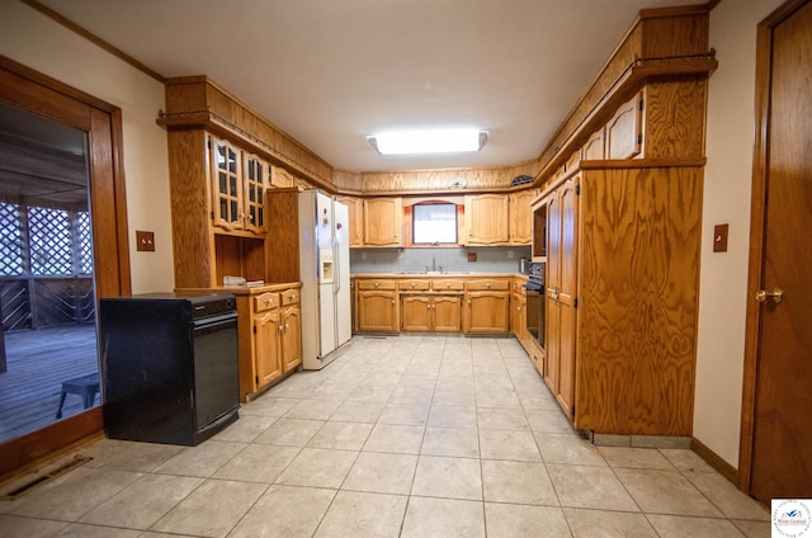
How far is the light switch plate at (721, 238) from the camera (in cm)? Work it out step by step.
Edge pixels: (721, 224), (720, 253)
Actual size ≈ 15.0 cm
Size in the image = sqrt((721 - 720)^2 + (253 - 224)^2) = 29 px
Focal length ≈ 320 px
Distance from the camera = focal length * actual size / size in the image = 320 * 15.0 / 29 = 165.5 cm
